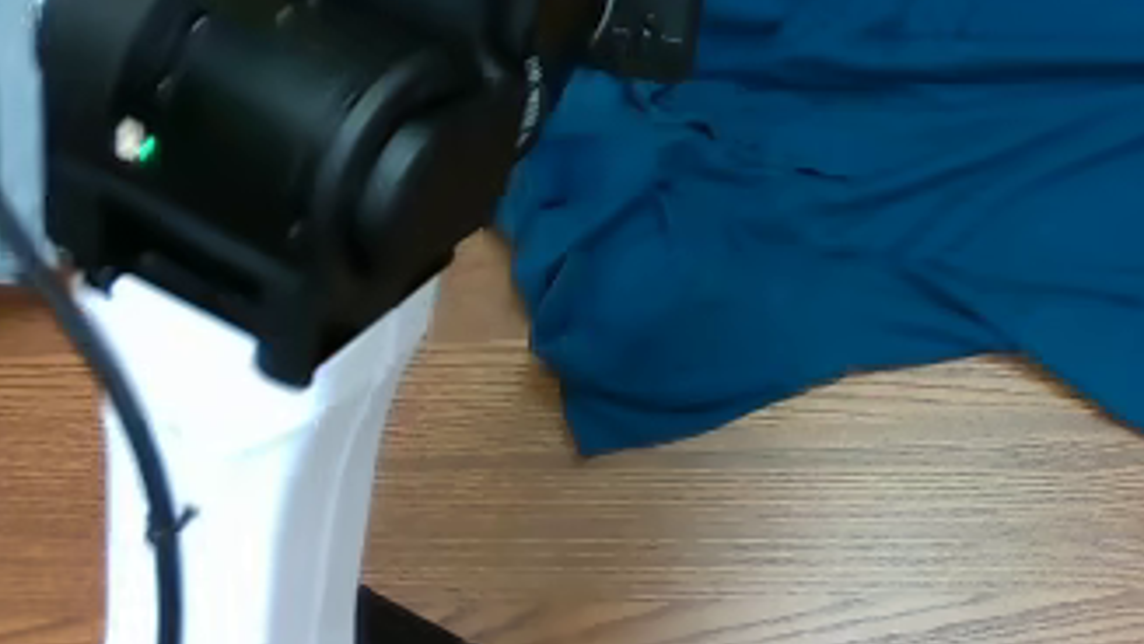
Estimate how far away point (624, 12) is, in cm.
47.1
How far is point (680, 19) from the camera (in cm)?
47.0
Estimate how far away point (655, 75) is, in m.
0.480
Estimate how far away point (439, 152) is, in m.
0.320
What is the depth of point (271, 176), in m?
0.303
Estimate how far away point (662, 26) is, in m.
0.472
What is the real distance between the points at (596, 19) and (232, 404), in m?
0.148
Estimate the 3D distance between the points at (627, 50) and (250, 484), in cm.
18.7
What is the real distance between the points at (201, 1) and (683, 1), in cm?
18.4
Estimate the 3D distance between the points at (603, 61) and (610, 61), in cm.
0.2
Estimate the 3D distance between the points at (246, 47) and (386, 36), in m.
0.026
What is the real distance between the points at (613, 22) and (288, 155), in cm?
18.9
